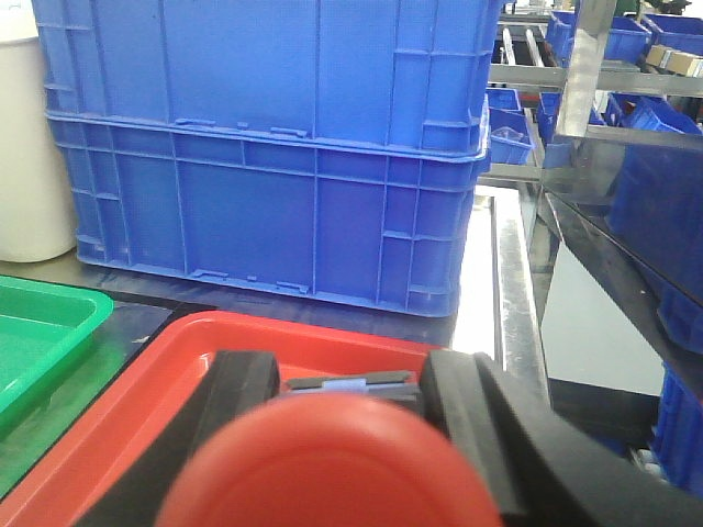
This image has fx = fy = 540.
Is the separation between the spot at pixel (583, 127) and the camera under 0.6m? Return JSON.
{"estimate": false}
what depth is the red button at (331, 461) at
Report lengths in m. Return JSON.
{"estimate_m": 0.068}
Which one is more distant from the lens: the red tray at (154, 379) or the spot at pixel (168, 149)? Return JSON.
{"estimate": "spot at pixel (168, 149)"}
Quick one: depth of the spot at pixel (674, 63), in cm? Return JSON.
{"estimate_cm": 235.7}
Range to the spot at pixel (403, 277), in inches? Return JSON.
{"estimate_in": 19.9}
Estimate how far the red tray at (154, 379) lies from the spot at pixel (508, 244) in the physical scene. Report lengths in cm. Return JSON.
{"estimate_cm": 41.8}
